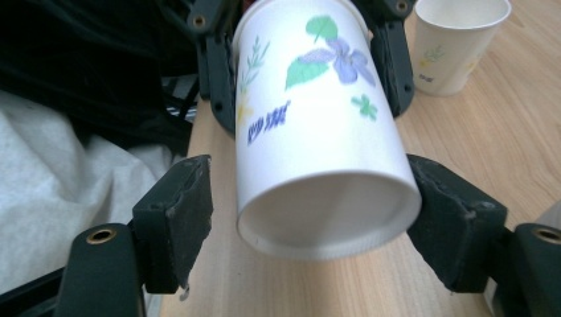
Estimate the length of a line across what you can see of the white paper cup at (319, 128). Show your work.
True size ≈ 5.2 cm
Opposite edges: (238, 130), (395, 127)
Size in the image = √((395 - 238)² + (130 - 127)²) = 157 px
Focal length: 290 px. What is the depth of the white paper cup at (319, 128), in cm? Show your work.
Depth = focal length × true size / size in the image = 290 × 5.2 / 157 = 9.6 cm
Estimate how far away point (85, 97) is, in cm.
27.6
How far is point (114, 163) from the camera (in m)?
0.279
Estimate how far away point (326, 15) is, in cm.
11.0
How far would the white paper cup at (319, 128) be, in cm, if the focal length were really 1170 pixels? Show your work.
Depth = focal length × true size / size in the image = 1170 × 5.2 / 157 = 38.8 cm
